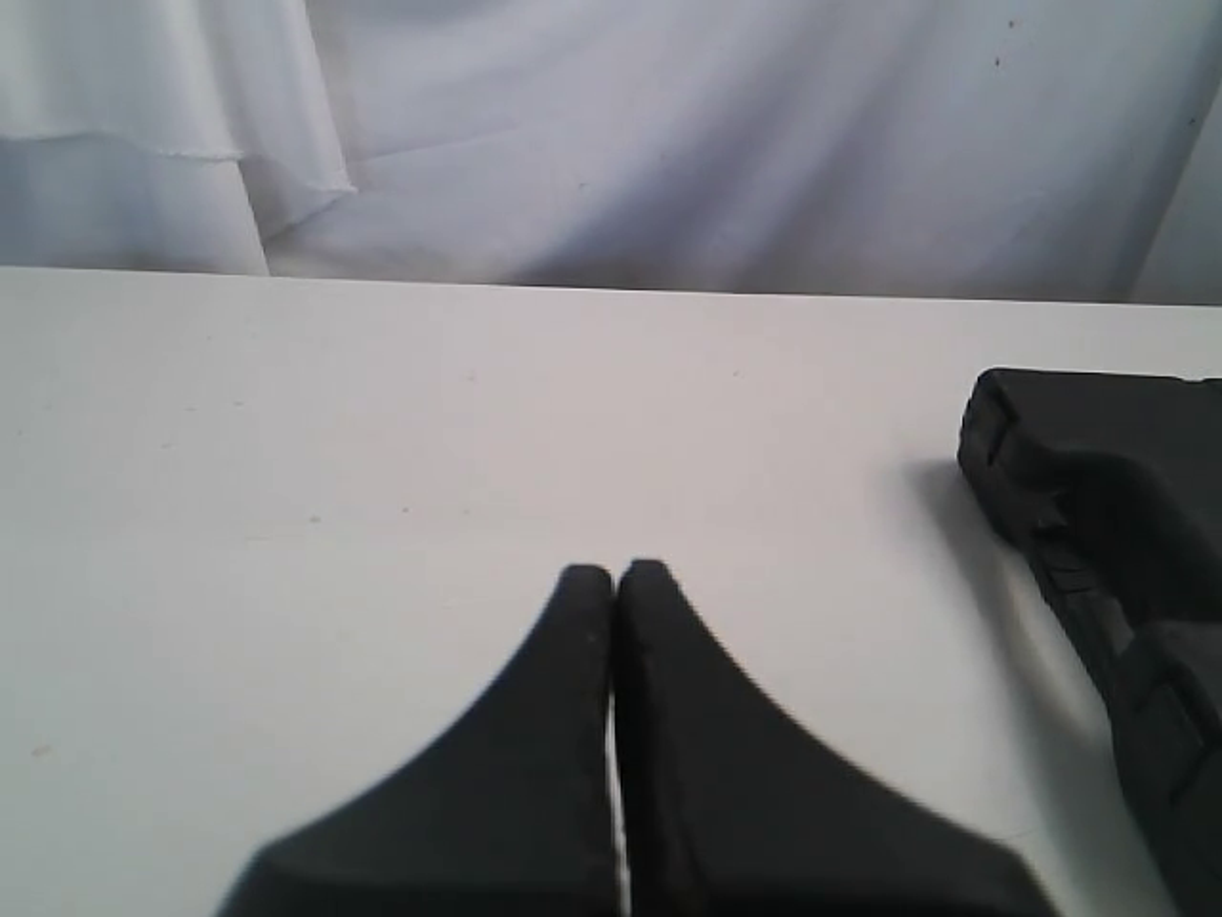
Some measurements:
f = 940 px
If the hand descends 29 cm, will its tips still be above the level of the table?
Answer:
no
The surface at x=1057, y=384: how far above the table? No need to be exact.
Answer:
6 cm
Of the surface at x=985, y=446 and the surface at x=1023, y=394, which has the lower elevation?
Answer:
the surface at x=985, y=446
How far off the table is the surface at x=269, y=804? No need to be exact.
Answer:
0 cm
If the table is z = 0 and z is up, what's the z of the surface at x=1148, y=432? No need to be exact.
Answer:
6 cm
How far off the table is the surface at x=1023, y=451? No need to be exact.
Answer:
5 cm
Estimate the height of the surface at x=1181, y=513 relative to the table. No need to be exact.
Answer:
6 cm
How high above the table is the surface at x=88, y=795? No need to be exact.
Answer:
0 cm
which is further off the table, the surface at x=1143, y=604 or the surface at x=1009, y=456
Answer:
the surface at x=1009, y=456
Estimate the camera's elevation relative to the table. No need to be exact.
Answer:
28 cm
